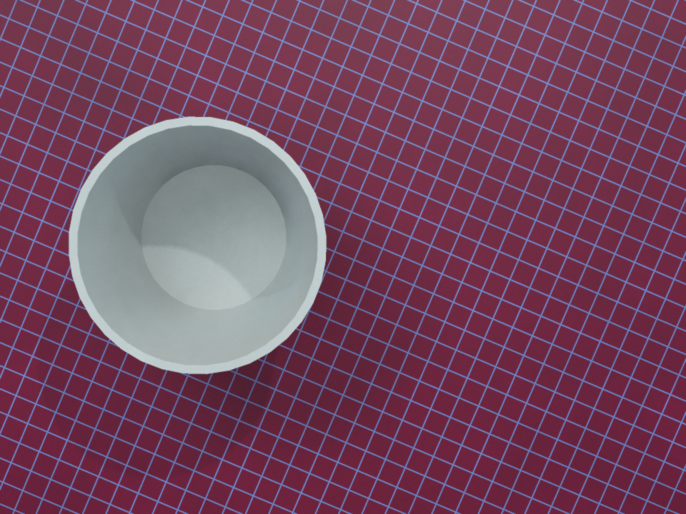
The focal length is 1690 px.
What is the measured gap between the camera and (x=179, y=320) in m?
0.641

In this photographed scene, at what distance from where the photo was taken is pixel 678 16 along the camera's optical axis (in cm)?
66.2

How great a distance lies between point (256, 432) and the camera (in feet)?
2.201

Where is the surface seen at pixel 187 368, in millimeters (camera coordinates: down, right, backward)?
(39, -54, -591)

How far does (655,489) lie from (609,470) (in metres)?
0.020

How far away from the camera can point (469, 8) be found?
0.662 metres

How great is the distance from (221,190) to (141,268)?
0.043 m

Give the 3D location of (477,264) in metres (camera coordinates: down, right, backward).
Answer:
(0.003, 0.053, -0.667)

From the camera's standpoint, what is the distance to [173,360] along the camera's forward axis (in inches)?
23.37

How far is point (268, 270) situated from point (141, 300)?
5.6 cm

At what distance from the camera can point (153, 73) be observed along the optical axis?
0.664 metres

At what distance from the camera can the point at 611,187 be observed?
666 mm

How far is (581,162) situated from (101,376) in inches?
8.18

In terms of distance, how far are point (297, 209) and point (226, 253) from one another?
5.4cm

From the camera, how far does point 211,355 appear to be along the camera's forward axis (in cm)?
60.2

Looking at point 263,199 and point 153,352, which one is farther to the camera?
point 263,199

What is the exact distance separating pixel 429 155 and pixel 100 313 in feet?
0.498

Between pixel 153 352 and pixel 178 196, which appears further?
pixel 178 196

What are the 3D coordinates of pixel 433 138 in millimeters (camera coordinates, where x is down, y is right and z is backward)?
(-47, 36, -665)

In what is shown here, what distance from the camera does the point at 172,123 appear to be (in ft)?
1.925

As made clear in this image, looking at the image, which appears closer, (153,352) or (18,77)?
(153,352)
